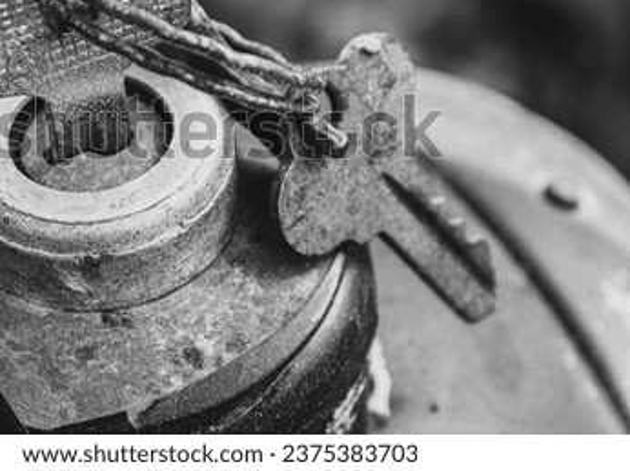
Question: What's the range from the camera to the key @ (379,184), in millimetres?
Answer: The camera is 189 mm from the key @ (379,184).

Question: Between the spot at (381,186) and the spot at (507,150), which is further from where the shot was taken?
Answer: That's the spot at (507,150).

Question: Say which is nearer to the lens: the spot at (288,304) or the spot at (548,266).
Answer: That would be the spot at (288,304).

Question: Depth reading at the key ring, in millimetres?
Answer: 168 mm.

